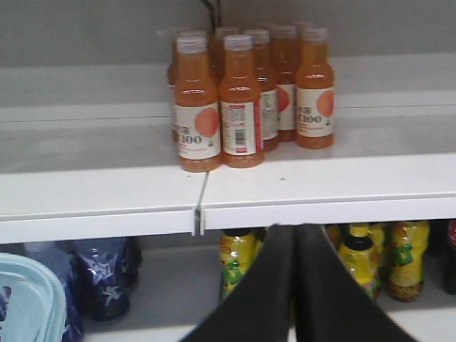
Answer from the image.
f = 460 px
Determine the lateral and vertical displacement of the end effector required to align it with the blue basket in the end effector's frame.
(1) 19 centimetres to the left / 17 centimetres up (2) 19 centimetres to the right / 17 centimetres down (3) 19 centimetres to the left / 17 centimetres down (4) 19 centimetres to the right / 17 centimetres up
-> (3) 19 centimetres to the left / 17 centimetres down
Along the approach vector, what's the offset from the TCP to the blue basket?
(1) 32 centimetres (2) 18 centimetres (3) 57 centimetres (4) 10 centimetres
-> (2) 18 centimetres
